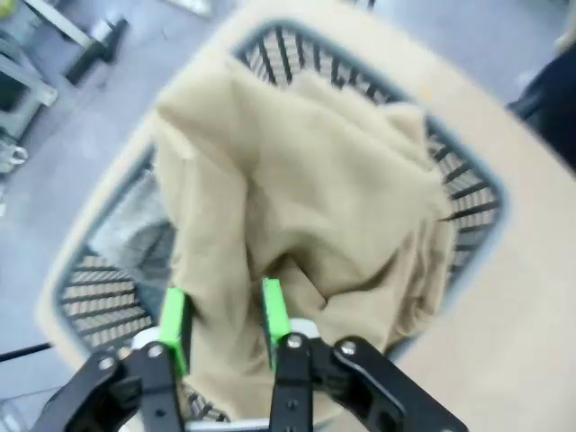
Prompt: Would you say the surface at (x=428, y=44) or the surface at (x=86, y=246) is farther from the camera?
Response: The surface at (x=428, y=44).

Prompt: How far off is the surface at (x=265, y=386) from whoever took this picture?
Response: 157 mm.

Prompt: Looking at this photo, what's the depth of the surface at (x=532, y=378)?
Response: 272 mm.

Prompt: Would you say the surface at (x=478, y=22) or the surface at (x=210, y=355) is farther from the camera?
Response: The surface at (x=478, y=22).

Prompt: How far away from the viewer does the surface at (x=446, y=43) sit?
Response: 1182 mm.

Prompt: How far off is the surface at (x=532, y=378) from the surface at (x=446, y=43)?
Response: 1404 mm.

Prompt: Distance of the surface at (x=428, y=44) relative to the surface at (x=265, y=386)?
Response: 1494 mm.

